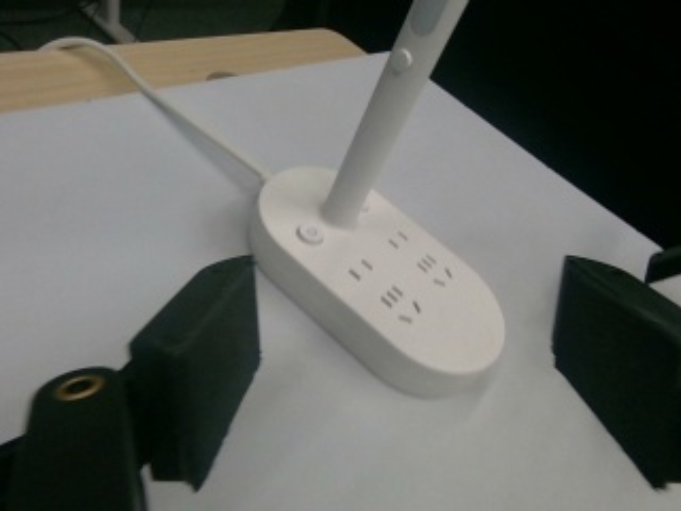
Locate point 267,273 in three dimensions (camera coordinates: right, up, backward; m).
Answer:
(-0.044, -0.011, -0.282)

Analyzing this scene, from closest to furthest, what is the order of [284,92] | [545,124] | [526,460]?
[526,460], [284,92], [545,124]

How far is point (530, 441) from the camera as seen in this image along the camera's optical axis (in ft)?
0.879

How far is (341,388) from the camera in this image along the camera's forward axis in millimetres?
250

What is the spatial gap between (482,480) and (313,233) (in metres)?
0.165

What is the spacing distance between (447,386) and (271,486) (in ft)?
0.351

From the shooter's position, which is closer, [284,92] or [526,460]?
[526,460]

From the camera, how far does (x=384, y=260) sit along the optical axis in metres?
0.284

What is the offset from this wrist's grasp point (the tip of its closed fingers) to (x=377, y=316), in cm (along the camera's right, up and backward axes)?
(0.4, -2.7, -14.0)

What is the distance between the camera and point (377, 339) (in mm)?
248

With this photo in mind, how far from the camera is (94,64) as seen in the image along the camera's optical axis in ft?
1.318

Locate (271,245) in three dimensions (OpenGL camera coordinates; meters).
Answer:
(-0.040, 0.006, -0.270)

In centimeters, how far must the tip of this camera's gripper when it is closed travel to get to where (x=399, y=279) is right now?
16.6

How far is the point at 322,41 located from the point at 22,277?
0.492 metres

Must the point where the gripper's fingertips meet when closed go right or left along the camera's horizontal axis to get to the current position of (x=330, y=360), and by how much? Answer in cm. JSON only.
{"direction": "left", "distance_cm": 2.2}

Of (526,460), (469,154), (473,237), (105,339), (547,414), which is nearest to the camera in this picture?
(105,339)

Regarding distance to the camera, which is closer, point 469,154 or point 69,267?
point 69,267

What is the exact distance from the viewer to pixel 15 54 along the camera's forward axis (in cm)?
37.9

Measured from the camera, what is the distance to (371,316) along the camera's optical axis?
0.822 feet

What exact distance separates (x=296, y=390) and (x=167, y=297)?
0.086 meters

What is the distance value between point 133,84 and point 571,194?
1.509ft

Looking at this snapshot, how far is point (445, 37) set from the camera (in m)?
0.207

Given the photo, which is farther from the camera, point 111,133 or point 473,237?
point 473,237

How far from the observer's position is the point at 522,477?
25.0 cm

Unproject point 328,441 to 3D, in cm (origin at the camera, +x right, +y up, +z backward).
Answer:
(-0.5, -9.2, -22.8)

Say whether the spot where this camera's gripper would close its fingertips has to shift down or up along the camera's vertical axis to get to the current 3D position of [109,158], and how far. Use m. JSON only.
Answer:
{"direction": "up", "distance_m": 0.070}

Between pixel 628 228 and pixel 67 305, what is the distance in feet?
1.763
